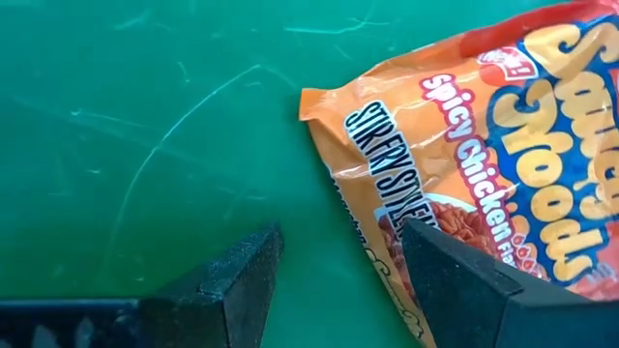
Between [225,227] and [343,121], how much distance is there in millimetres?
49

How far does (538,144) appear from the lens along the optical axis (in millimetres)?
105

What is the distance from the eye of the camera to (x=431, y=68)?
0.343 feet

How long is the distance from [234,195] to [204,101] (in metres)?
0.029

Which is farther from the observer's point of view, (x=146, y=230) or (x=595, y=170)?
(x=595, y=170)

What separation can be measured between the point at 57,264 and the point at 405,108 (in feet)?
0.344

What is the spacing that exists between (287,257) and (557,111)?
0.338ft

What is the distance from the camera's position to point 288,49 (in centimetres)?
10.2

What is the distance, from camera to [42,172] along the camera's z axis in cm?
7.6

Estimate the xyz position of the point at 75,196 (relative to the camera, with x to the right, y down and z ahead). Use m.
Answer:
(-0.060, 0.005, 0.079)

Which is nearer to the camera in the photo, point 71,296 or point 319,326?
point 71,296

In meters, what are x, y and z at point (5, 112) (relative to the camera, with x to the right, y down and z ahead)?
(-0.073, -0.015, 0.073)

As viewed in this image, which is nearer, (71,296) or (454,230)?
(71,296)

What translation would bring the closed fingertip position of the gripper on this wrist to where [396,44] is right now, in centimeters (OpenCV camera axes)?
(2.2, -6.9, 0.9)

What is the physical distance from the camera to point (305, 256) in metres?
0.105

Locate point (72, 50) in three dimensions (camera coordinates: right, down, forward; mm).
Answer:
(-60, -32, 78)

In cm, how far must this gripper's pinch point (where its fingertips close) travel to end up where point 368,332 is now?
4.2

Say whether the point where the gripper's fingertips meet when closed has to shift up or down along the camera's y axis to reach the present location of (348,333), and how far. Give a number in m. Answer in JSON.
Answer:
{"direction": "down", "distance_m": 0.038}

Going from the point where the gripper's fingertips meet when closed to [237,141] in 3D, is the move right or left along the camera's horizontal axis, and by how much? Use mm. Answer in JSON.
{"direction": "left", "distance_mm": 33}

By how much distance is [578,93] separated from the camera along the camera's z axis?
0.342 feet

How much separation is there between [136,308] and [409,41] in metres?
0.124

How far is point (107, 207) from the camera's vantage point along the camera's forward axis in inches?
3.23

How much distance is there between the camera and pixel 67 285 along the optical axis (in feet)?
0.261

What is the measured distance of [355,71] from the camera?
11.1 centimetres

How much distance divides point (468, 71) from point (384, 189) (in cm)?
4.8
